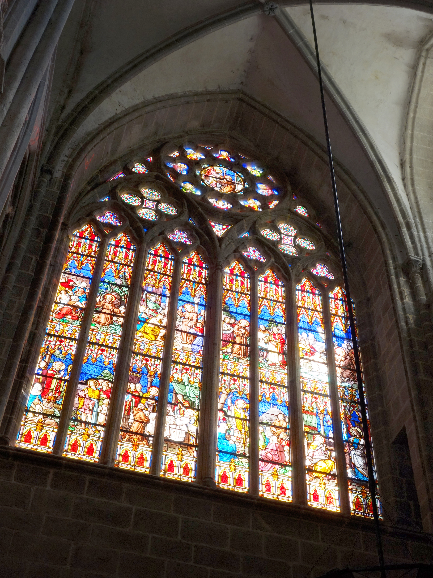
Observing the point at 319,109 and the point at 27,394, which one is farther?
the point at 319,109

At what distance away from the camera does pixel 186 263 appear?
11.0 metres

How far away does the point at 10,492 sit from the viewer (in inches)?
289

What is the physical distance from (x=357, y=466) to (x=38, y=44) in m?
6.05

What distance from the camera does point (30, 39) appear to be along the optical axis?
6.86m

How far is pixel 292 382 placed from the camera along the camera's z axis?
980 cm

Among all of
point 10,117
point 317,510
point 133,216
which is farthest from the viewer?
point 133,216

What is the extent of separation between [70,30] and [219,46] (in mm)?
2483

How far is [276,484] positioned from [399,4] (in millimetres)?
7600

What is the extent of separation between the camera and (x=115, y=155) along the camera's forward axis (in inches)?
470

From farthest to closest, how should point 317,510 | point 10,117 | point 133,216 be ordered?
point 133,216, point 317,510, point 10,117

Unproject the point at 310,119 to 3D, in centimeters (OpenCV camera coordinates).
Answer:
(157, -283, 1253)

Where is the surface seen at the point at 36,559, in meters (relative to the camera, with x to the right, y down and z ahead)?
(-1.66, 2.50, 6.91)

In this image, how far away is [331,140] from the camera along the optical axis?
12.4 metres

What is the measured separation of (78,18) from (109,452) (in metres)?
6.54

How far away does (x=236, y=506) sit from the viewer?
8031 mm

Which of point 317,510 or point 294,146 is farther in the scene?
point 294,146

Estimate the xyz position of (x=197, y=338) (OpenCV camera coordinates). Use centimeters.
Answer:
(-26, 66, 997)

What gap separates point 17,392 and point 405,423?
467cm

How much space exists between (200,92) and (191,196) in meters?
1.85

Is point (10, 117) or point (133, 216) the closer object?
point (10, 117)

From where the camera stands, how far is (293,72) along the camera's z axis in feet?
40.3

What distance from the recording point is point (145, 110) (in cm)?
1174
